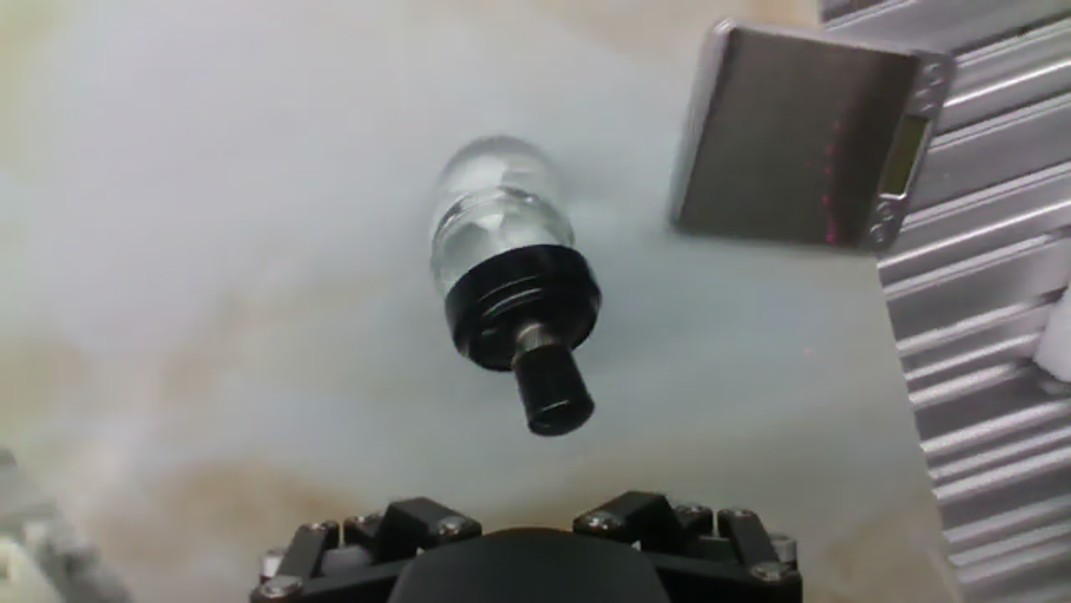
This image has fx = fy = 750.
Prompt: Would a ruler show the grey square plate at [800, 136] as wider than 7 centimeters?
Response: yes

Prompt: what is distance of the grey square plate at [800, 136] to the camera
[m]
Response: 0.386

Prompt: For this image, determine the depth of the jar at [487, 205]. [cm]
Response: 31.5

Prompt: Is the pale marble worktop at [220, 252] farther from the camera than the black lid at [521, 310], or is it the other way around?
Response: pale marble worktop

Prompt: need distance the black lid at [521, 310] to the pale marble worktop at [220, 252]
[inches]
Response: 8.0

